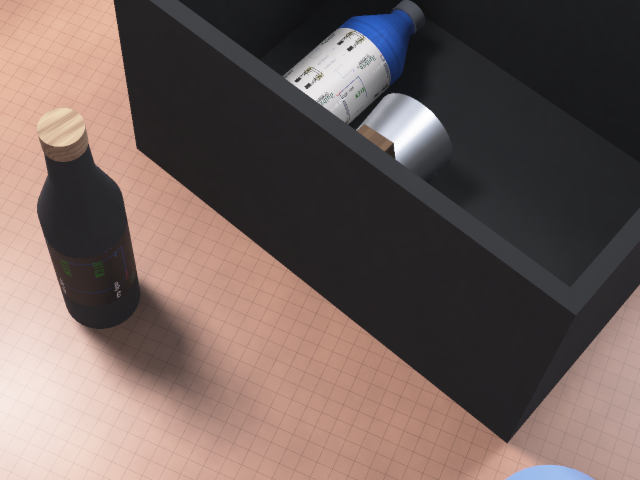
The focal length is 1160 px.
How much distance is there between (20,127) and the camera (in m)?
1.010

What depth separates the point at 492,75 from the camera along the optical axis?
1.060 metres

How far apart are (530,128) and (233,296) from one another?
1.016ft

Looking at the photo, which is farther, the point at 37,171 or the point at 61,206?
the point at 37,171

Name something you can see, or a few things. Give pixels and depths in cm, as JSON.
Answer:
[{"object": "bottle", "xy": [85, 226], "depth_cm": 79.1}]

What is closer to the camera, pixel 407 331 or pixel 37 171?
pixel 407 331

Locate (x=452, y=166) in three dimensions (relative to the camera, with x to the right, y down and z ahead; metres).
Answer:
(0.115, -0.064, 1.007)

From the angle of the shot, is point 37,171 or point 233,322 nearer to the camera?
point 233,322

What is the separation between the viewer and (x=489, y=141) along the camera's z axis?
1.022 m

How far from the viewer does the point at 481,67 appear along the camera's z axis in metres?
1.064

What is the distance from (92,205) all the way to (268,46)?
328 millimetres

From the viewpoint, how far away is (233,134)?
85.3 centimetres

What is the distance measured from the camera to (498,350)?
0.794 meters

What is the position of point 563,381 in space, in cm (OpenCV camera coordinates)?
(19.2, 11.1, 91.4)

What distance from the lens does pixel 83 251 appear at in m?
0.810

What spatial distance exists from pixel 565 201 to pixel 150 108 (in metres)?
0.360

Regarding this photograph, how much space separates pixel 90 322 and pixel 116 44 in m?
0.287

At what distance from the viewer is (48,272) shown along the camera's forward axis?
0.940 meters
